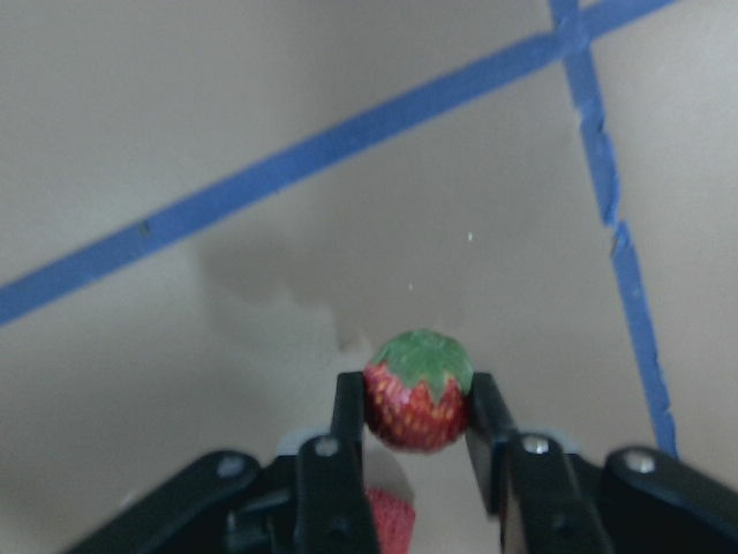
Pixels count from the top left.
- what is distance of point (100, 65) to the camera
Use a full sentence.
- Point (100, 65) has a depth from the camera of 12.1 cm.
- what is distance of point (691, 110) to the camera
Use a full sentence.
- Point (691, 110) has a depth from the camera of 16.0 cm.
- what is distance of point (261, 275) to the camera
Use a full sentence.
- Point (261, 275) has a depth from the camera of 14.6 cm.
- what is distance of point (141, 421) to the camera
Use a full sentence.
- Point (141, 421) has a depth from the camera of 15.2 cm.
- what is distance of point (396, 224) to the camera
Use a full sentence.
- Point (396, 224) has a depth from the camera of 15.1 cm.
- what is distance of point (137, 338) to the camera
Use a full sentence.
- Point (137, 338) has a depth from the camera of 14.4 cm.
